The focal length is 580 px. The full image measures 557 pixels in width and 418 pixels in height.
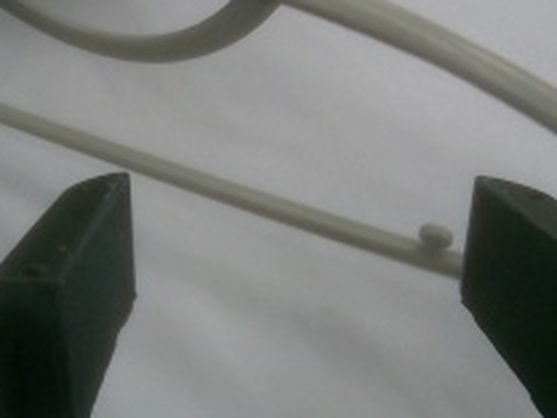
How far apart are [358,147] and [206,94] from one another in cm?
8.0

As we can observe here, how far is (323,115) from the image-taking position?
0.29m

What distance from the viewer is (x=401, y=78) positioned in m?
0.30

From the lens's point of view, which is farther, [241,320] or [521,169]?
[521,169]

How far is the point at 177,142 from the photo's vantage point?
0.887ft

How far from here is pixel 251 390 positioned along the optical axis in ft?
0.69

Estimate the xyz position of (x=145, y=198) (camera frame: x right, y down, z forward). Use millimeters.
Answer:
(-59, -5, 252)

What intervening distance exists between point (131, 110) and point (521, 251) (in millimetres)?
226

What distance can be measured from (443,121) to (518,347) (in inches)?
8.52

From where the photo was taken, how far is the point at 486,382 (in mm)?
218

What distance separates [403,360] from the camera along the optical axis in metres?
0.22

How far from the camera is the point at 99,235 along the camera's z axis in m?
0.09

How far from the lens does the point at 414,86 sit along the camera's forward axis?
301 mm

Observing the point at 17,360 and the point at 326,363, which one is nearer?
the point at 17,360

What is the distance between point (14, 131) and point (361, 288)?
175mm

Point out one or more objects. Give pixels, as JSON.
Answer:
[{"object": "hanger", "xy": [430, 25]}]

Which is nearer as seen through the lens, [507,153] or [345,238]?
[345,238]

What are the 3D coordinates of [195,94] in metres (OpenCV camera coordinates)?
(-0.042, -0.058, 0.288)
